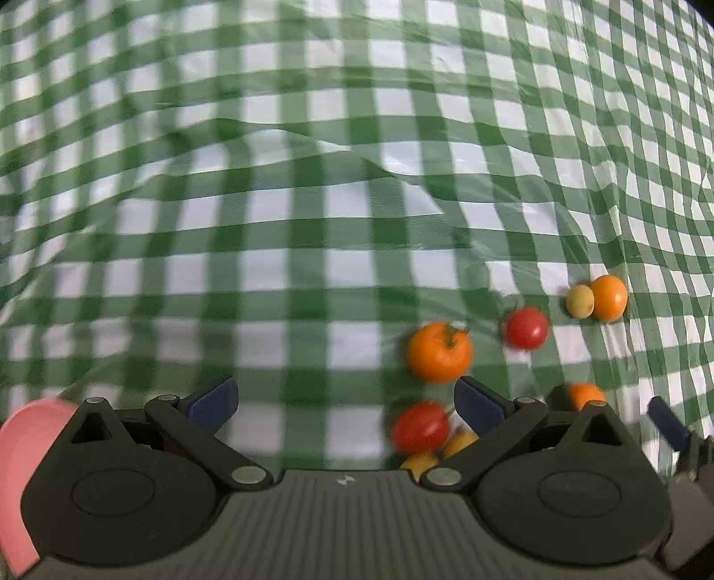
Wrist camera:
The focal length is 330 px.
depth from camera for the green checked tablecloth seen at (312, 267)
Approximately 231 millimeters
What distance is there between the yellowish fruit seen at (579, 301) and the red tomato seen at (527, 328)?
Approximately 66 millimeters
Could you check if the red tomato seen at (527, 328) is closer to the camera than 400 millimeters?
Yes
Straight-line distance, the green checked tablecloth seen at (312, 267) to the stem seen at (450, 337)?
Approximately 106 millimeters
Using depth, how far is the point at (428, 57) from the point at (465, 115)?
Approximately 71 millimeters
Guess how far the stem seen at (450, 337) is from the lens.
Approximately 188 millimeters
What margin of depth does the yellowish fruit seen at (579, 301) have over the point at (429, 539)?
Approximately 173 millimeters
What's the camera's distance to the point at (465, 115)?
Approximately 268 millimeters
